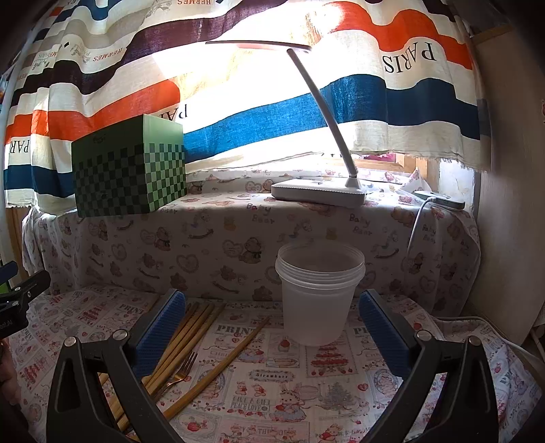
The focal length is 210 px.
Could you estimate how much farther the green checkered box located at (129, 170) is from the camera than the translucent plastic cup located at (317, 293)?
a: 3.7 inches b: 5.8 inches c: 1.5 inches d: 2.3 inches
Answer: c
Depth check: which is nearer the camera, the cloth-covered ledge located at (238, 218) or the metal fork located at (180, 373)?
a: the metal fork b: the cloth-covered ledge
Answer: a
what's the real distance the metal fork located at (180, 373) to the translucent plastic cup located at (317, 293)
a: 6.5 inches b: 13.8 inches
Answer: a
What is the distance between the camera and point (253, 309)?
a: 11.2 inches b: 5.3 inches
Answer: a
I want to know how far the white desk lamp located at (320, 191) is from the camera.
a: 10.1 inches b: 20.9 inches
Answer: a
Point (320, 209) and point (439, 188): which of them is farther from the lens?
a: point (439, 188) b: point (320, 209)
Answer: a
How far does the camera sit from point (221, 184)?
a: 14.3 inches b: 49.8 inches c: 26.7 inches
Answer: a
